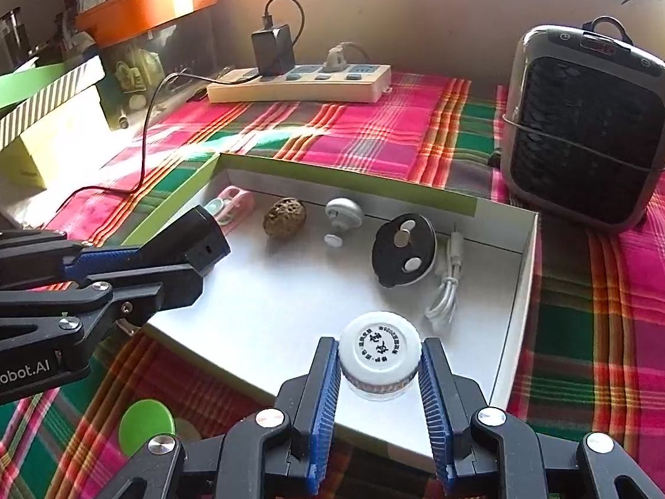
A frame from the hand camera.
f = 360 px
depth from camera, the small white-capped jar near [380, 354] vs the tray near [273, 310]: closer
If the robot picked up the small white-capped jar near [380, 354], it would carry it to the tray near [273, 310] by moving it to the left in the frame.
